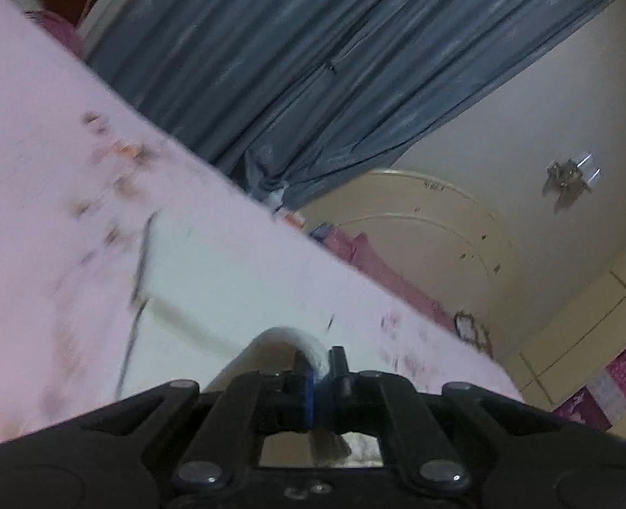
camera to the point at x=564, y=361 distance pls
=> 2.43 m
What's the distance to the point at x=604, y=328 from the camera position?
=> 2.31 m
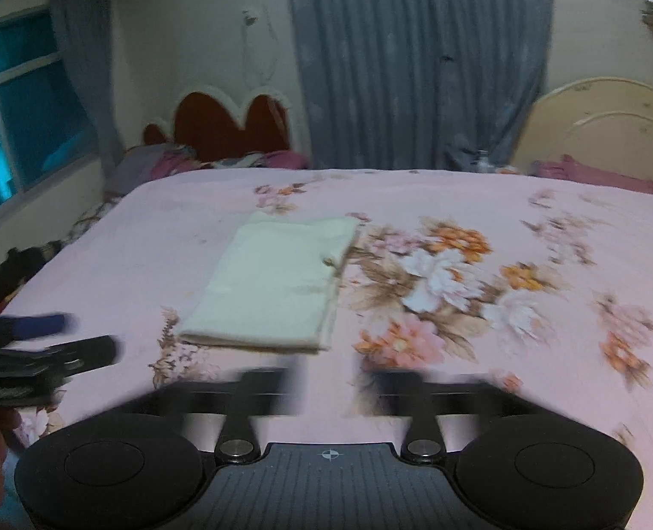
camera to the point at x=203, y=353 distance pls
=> 0.33 m
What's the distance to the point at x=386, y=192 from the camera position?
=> 0.62 m
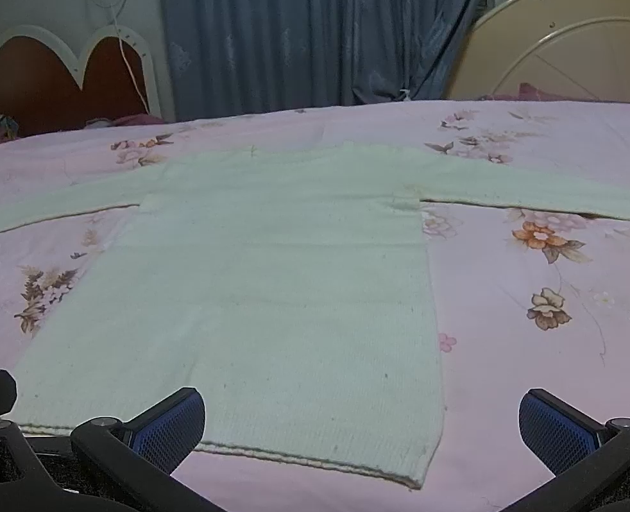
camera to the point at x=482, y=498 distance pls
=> 0.24 m
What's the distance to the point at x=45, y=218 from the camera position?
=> 0.63 m
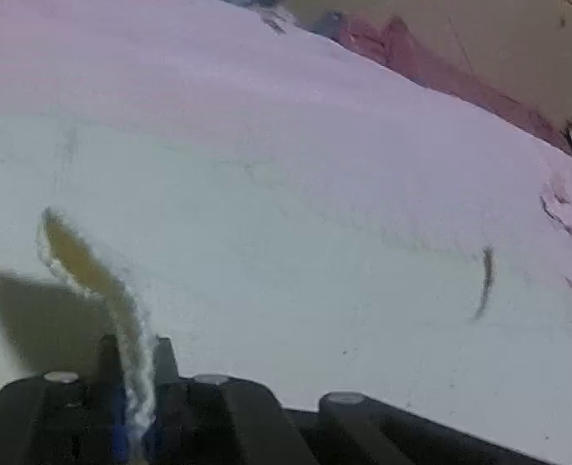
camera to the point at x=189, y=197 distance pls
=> 0.25 m
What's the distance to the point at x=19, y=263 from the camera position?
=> 0.18 m
